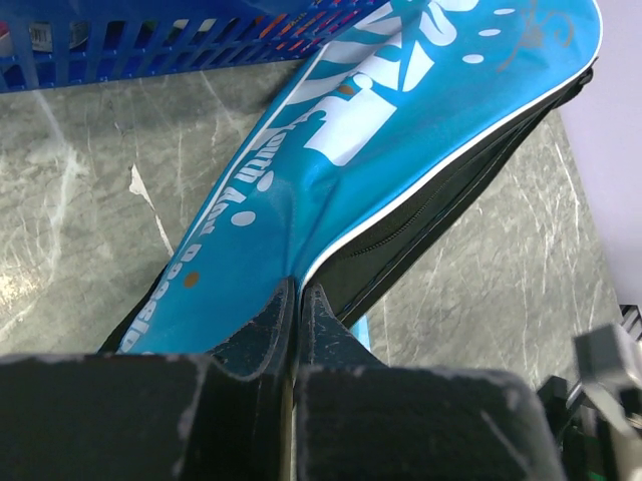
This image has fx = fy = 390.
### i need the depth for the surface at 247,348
Approx. 0.084 m.

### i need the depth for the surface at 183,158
Approx. 0.284 m.

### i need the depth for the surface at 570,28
Approx. 0.250 m.

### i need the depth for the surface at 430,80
Approx. 0.226 m.

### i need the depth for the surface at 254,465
Approx. 0.061 m.

